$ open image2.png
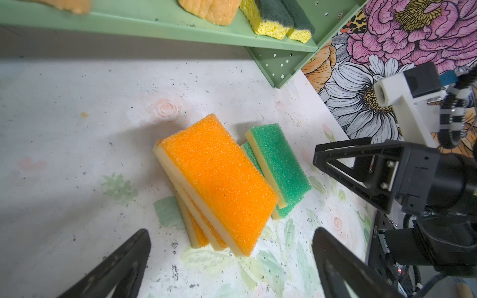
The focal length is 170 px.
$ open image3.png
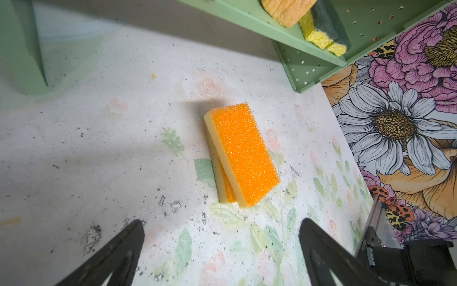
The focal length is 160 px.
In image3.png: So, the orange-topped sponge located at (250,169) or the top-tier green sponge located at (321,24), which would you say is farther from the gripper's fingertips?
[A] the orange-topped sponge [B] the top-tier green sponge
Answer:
[B]
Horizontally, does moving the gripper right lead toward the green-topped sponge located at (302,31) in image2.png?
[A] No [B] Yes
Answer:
[B]
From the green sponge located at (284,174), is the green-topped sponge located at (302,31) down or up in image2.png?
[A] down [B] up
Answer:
[B]
